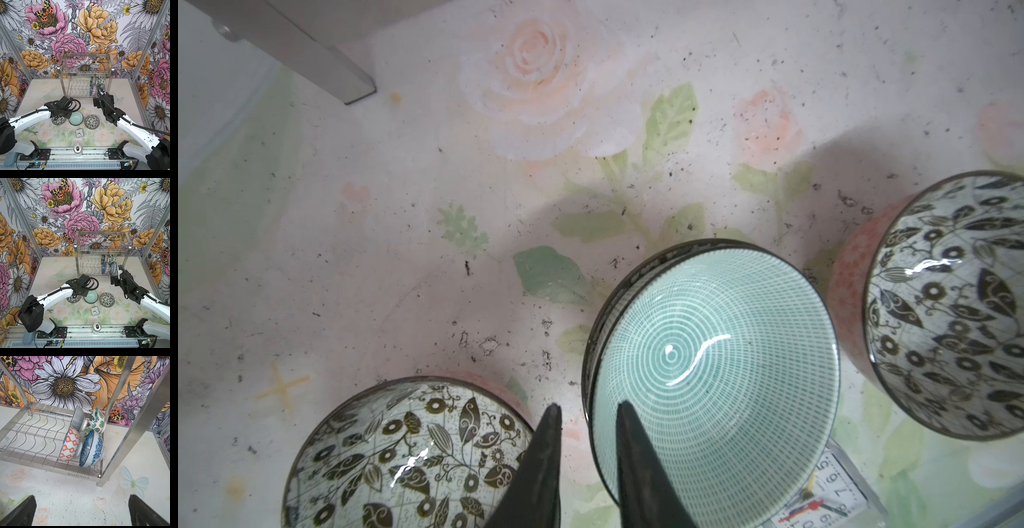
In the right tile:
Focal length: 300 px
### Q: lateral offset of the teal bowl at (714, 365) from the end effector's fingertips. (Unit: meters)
Close to 0.071 meters right.

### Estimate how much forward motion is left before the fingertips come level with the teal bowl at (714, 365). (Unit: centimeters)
The teal bowl at (714, 365) is 6.0 centimeters ahead.

